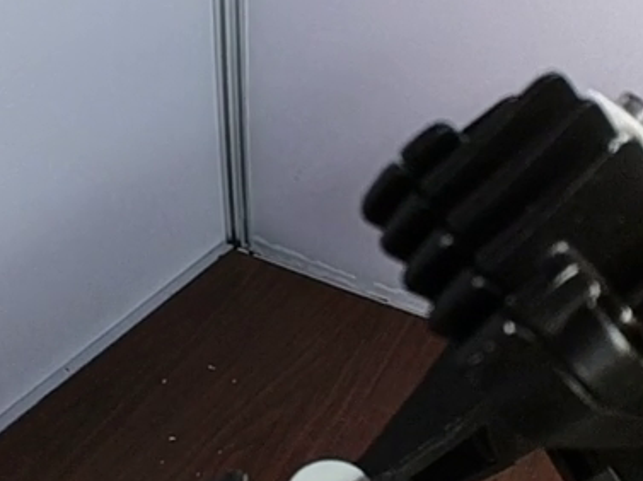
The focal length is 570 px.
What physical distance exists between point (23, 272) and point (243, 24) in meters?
0.436

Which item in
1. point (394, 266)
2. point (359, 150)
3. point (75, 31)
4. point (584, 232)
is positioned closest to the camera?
point (584, 232)

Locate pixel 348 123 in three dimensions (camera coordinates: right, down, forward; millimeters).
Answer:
(36, -152, 736)

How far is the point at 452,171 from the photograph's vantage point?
0.166 feet

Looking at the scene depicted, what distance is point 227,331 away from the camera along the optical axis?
2.369ft

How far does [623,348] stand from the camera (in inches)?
1.61

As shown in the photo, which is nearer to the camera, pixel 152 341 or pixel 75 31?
pixel 75 31

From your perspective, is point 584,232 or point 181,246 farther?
point 181,246

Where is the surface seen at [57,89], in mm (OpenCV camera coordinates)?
(-283, -158, 554)

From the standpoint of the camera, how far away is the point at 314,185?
2.658ft

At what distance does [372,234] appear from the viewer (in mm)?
795

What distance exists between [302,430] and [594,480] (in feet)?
1.740

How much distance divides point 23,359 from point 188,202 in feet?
1.062

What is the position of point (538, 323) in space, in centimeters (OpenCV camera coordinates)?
(1.6, 0.6, 4.1)

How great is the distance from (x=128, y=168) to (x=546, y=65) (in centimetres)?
50.9

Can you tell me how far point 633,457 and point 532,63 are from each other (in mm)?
565

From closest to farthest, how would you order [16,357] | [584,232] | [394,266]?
[584,232] < [16,357] < [394,266]

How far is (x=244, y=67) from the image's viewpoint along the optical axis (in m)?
0.779

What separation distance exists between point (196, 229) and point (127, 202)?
160 mm

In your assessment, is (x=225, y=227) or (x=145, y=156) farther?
(x=225, y=227)

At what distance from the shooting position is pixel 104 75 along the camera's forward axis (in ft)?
1.991

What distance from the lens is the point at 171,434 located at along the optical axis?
22.90 inches

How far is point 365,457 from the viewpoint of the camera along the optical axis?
4.98 inches
